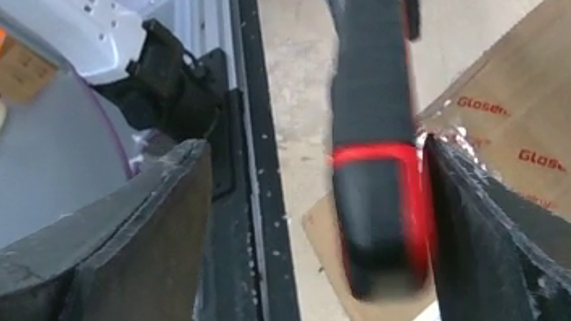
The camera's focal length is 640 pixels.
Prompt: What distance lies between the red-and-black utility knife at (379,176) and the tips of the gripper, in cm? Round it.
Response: 5

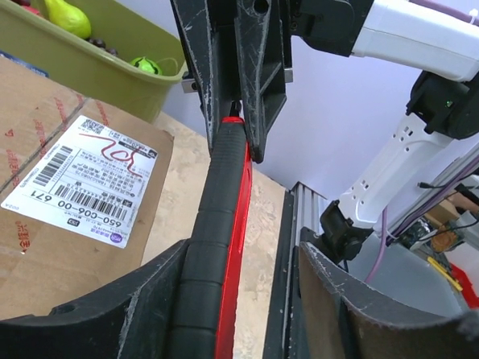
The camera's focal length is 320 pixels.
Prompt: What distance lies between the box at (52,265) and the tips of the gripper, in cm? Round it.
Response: 12

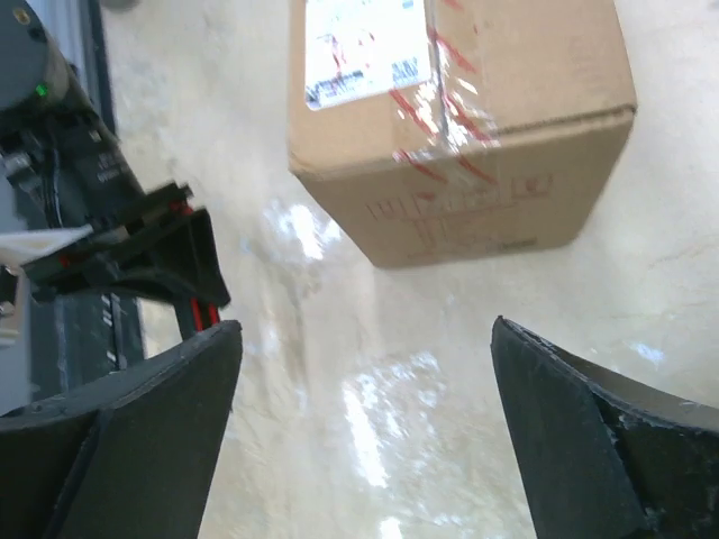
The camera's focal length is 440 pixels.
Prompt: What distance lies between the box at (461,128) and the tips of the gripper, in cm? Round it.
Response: 13

